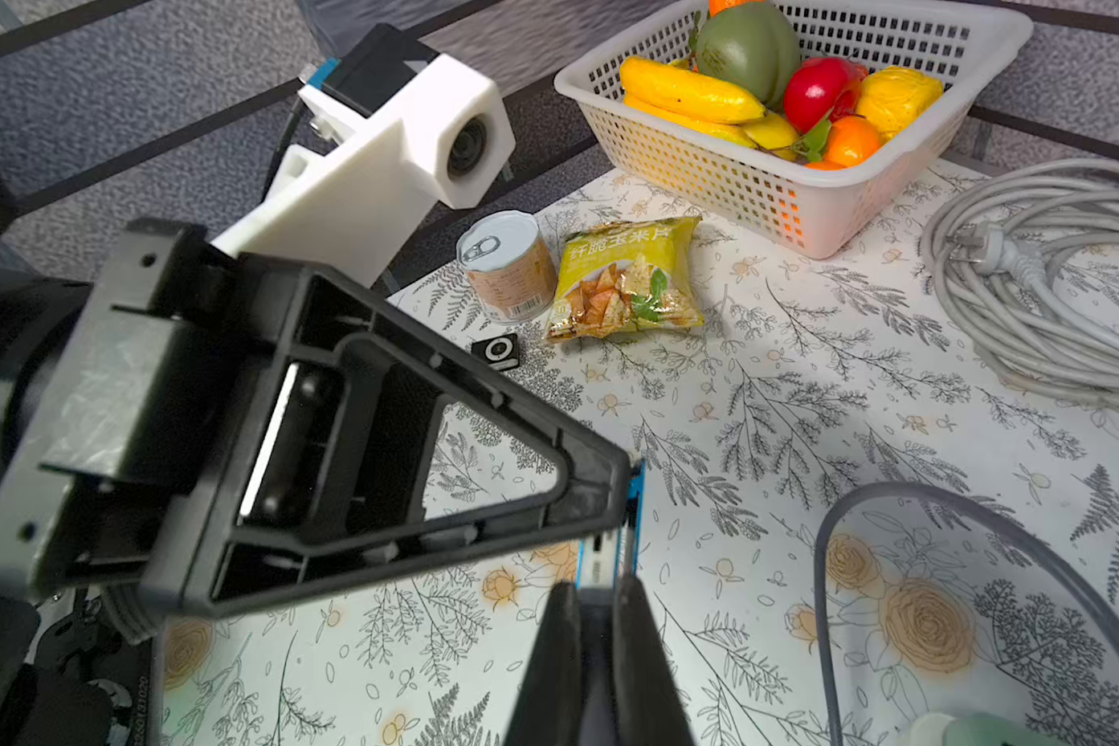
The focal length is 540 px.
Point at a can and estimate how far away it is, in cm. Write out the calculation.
Pixel: (504, 254)
Endpoints: (486, 216), (533, 316)
Size in the image = sqrt((533 - 486)**2 + (316 - 216)**2) = 110 px
Real size ~ 9.2 cm
Distance = focal length * real size / size in the image = 540 * 9.2 / 110 = 45.2 cm
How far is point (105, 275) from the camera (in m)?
0.10
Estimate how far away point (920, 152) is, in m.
0.43
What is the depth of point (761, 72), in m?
0.49
